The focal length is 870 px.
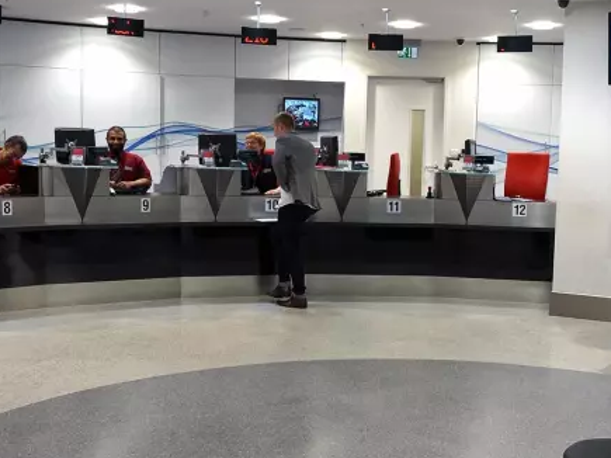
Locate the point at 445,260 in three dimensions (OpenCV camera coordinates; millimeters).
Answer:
(1418, 319, 8664)

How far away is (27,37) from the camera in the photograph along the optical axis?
11.3m

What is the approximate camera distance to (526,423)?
4.55 m

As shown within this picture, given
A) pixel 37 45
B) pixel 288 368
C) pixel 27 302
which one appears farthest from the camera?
pixel 37 45

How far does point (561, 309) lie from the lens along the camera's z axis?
7853mm

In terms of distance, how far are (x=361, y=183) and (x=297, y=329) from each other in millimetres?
2180

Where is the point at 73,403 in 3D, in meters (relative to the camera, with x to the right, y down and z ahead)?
(-1.27, 0.96, 4.81)

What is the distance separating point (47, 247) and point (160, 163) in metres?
4.52

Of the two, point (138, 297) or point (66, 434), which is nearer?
point (66, 434)

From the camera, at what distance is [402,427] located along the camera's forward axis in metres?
4.43

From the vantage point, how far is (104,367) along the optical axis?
5654 mm

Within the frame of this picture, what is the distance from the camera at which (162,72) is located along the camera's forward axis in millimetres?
11969

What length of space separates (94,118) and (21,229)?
4.46 metres

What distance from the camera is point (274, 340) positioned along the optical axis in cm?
651

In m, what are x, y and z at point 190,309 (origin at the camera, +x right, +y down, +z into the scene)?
(-1.02, 0.72, 7.76)

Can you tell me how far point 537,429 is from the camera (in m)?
4.46

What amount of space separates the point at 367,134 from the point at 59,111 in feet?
13.9

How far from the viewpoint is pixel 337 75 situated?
12.3 meters

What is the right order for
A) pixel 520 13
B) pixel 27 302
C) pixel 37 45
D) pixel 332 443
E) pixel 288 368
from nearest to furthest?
pixel 332 443
pixel 288 368
pixel 27 302
pixel 520 13
pixel 37 45

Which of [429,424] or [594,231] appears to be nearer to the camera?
[429,424]

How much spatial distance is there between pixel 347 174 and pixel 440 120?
4.38 metres

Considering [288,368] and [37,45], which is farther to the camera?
[37,45]

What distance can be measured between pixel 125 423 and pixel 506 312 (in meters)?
4.49
